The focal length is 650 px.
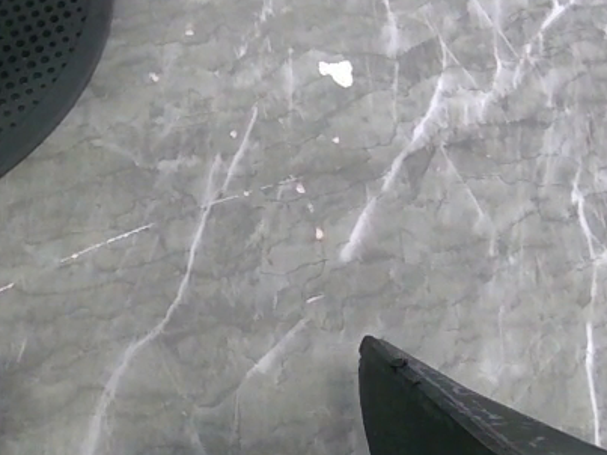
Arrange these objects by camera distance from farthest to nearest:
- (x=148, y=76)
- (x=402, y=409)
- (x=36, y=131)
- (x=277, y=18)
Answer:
(x=277, y=18) > (x=148, y=76) > (x=36, y=131) > (x=402, y=409)

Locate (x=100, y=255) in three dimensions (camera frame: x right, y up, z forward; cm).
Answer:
(-5.9, -0.8, 18.1)

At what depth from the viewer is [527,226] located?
8.75 inches

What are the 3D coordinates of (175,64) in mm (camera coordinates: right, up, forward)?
(-43, 54, 215)

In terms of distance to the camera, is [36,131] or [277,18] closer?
[36,131]

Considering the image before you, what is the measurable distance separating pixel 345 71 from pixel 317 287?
0.080 metres

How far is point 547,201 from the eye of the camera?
22.9 centimetres

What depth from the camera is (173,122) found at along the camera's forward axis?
0.206 metres

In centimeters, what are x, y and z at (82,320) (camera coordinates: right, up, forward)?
(-6.1, -2.5, 17.2)

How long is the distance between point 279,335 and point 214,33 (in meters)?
0.107

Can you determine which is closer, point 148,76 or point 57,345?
point 57,345

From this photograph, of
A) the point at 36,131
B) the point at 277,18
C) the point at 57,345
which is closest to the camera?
the point at 57,345

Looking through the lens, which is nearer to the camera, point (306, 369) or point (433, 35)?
point (306, 369)

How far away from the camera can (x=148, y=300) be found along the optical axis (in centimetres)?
17.9

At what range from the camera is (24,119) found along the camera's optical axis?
0.624 ft

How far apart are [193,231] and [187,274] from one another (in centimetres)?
1.4

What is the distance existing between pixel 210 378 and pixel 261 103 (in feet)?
0.305

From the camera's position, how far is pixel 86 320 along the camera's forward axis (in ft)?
0.565

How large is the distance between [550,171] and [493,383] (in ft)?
0.259

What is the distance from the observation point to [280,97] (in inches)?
8.67

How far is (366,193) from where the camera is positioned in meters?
0.212

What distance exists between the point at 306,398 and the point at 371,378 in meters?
0.042

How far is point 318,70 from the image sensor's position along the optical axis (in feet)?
0.751
